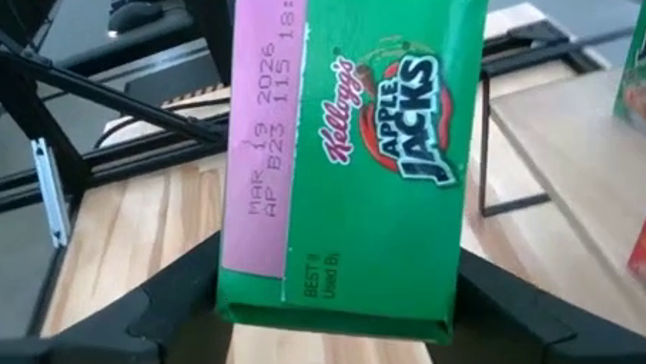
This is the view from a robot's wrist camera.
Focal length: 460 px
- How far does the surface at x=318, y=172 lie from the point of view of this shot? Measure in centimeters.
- 7.4 centimeters
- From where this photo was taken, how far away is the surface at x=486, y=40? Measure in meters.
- 0.725 meters
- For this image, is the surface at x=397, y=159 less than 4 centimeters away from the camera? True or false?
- false
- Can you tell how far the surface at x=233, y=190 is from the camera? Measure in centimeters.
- 7.5 centimeters
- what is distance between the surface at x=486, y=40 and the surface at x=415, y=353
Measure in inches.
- 20.0 inches
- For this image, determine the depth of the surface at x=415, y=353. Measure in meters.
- 0.419 meters
